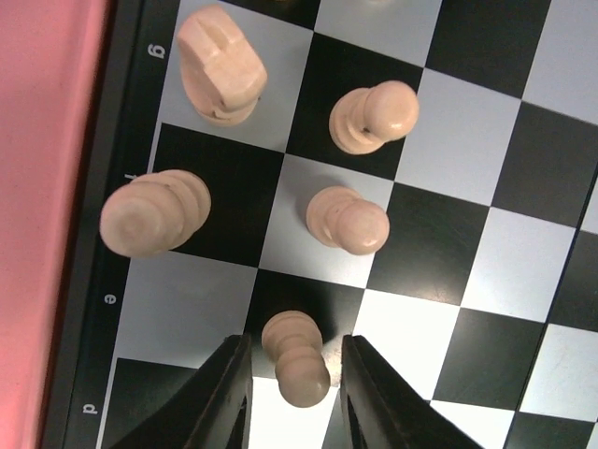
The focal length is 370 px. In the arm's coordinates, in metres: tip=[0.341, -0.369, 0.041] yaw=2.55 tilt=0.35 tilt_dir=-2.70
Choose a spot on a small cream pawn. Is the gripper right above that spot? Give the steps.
Small cream pawn: pixel (348, 222)
Going straight down, the gripper lands at: (298, 358)
Error right in the picture ~ 0.007 m
Error up in the picture ~ 0.037 m
Picture right, in the arm's axes = (cos(yaw), sin(yaw)) = (cos(2.55), sin(2.55)) = (-0.830, 0.558)
Picture up, in the arm's axes = (-sin(yaw), cos(yaw)) = (-0.558, -0.830)
Move = error right * picture right + error up * picture up = 0.007 * (-0.830, 0.558) + 0.037 * (-0.558, -0.830) = (-0.026, -0.027) m
New position = tip + move = (0.341, -0.369) + (-0.026, -0.027) = (0.315, -0.396) m
Length of the move = sqrt((-0.026)**2 + (-0.027)**2) = 0.037 m
Lined up (within 0.02 m)? 0.037 >= 0.02, so no
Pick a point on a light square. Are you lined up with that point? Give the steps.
Light square: pixel (458, 142)
Going straight down, the gripper lands at: (298, 358)
Error right in the picture ~ 0.048 m
Error up in the picture ~ 0.056 m
Picture right, in the arm's axes = (cos(yaw), sin(yaw)) = (cos(2.55), sin(2.55)) = (-0.830, 0.558)
Picture up, in the arm's axes = (-sin(yaw), cos(yaw)) = (-0.558, -0.830)
Move = error right * picture right + error up * picture up = 0.048 * (-0.830, 0.558) + 0.056 * (-0.558, -0.830) = (-0.071, -0.020) m
New position = tip + move = (0.341, -0.369) + (-0.071, -0.020) = (0.270, -0.389) m
Length of the move = sqrt((-0.071)**2 + (-0.020)**2) = 0.074 m
Lined up (within 0.02 m)? 0.074 >= 0.02, so no
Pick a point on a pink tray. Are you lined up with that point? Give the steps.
Pink tray: pixel (50, 39)
Going straight down, the gripper lands at: (298, 358)
Error right in the picture ~ -0.062 m
Error up in the picture ~ 0.083 m
Picture right, in the arm's axes = (cos(yaw), sin(yaw)) = (cos(2.55), sin(2.55)) = (-0.830, 0.558)
Picture up, in the arm's axes = (-sin(yaw), cos(yaw)) = (-0.558, -0.830)
Move = error right * picture right + error up * picture up = -0.062 * (-0.830, 0.558) + 0.083 * (-0.558, -0.830) = (0.005, -0.103) m
New position = tip + move = (0.341, -0.369) + (0.005, -0.103) = (0.346, -0.472) m
Length of the move = sqrt(0.005**2 + (-0.103)**2) = 0.103 m
Lined up (within 0.02 m)? 0.103 >= 0.02, so no
